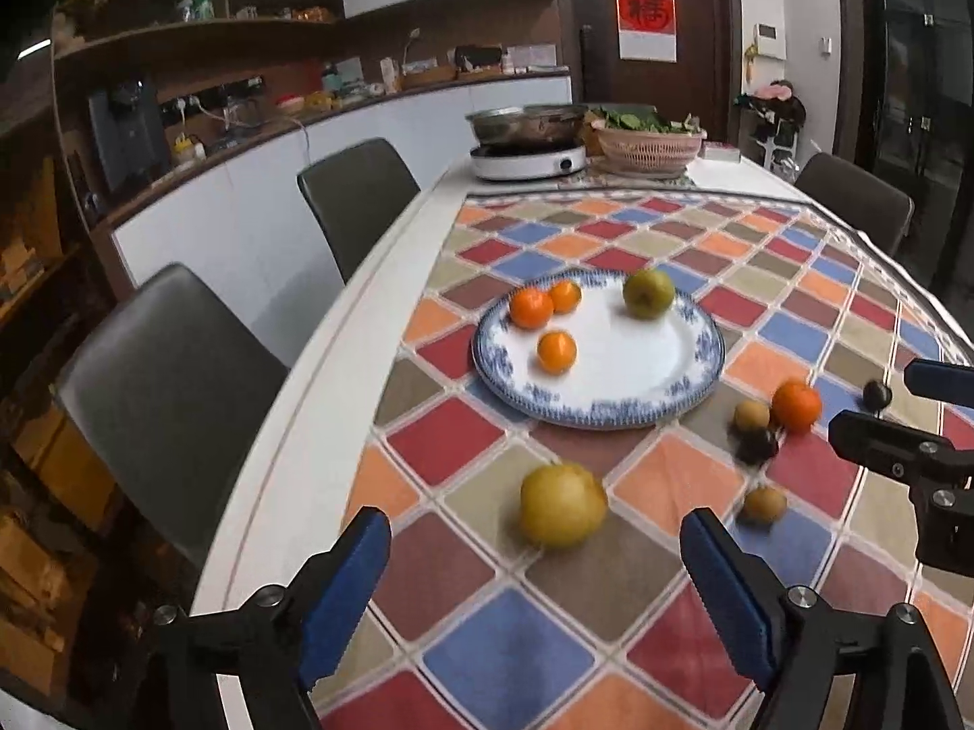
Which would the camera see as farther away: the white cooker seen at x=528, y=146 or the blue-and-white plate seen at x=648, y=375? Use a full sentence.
From the camera's viewpoint, the farther of the white cooker seen at x=528, y=146 and the blue-and-white plate seen at x=648, y=375 is the white cooker.
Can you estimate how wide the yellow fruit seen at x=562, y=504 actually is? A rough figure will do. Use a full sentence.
The breadth of the yellow fruit seen at x=562, y=504 is about 0.05 m.
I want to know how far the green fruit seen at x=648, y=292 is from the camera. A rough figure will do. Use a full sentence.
The distance from the camera to the green fruit seen at x=648, y=292 is 0.35 m.
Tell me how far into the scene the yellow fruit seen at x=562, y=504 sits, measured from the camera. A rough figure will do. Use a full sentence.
Relative to the camera, the yellow fruit seen at x=562, y=504 sits at a depth of 0.21 m.
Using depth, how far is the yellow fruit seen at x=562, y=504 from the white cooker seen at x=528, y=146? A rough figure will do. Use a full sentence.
The real-world distance between the yellow fruit seen at x=562, y=504 and the white cooker seen at x=528, y=146 is approximately 0.75 m.
